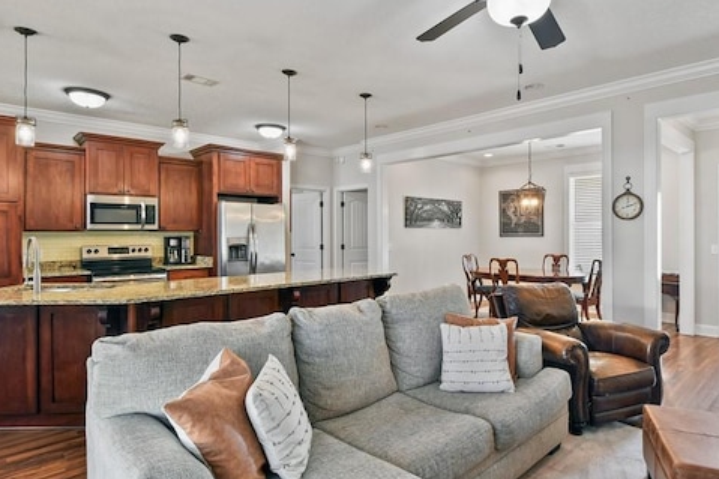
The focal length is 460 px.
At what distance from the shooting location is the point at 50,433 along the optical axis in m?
3.23

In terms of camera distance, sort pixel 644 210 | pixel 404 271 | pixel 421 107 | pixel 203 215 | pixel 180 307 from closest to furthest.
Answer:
pixel 180 307
pixel 644 210
pixel 421 107
pixel 203 215
pixel 404 271

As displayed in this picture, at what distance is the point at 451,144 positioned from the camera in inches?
223

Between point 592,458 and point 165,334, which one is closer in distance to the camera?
point 165,334

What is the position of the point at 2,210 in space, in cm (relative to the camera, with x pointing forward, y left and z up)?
(461, 346, 29)

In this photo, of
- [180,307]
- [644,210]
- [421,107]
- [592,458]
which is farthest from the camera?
[421,107]

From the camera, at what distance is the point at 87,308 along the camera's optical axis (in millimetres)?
3259

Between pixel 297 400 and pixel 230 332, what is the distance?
0.41m

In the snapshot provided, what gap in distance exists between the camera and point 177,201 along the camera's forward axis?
6.08 meters

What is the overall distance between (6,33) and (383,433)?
355cm

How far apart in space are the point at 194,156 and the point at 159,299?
3.67 m

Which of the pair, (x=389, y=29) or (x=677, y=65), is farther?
(x=677, y=65)

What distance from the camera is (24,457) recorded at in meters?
2.88

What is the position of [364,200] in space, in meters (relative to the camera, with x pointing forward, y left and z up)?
(7.90, -0.08, 0.68)

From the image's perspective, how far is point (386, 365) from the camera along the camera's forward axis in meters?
2.52

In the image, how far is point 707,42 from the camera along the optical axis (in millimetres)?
3227

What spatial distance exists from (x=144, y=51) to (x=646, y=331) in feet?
13.8

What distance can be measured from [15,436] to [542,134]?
5054 millimetres

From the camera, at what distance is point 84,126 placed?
18.1 ft

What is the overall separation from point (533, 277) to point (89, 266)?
17.5ft

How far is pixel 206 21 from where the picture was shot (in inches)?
118

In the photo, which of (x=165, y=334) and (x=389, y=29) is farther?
(x=389, y=29)

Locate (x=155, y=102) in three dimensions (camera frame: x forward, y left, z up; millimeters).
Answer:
(4877, 2144, 1445)
